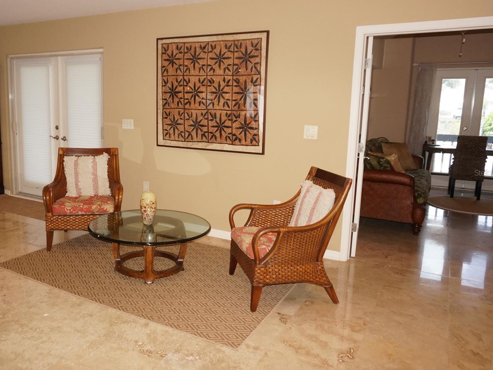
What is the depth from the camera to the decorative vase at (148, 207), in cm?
363.2
